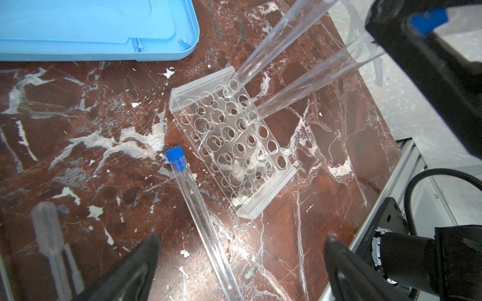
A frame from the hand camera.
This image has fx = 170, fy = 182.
Query: If the robot must leave behind whichever item appears nearer the top of the photo, which of the lid @ (91, 28) or the pipette @ (48, 234) does it take?
Result: the pipette
Query: If you kept only the pixel columns with index above width / 2, would the lid @ (91, 28) still be visible?
Result: no
Query: To make more packing room between the gripper and the pipette @ (48, 234), which direction should the pipette @ (48, 234) be pushed, as seen from the camera, right or left?
Result: left
Query: To grab the pipette @ (48, 234), should the gripper move toward the left or right side of the image?
Result: left
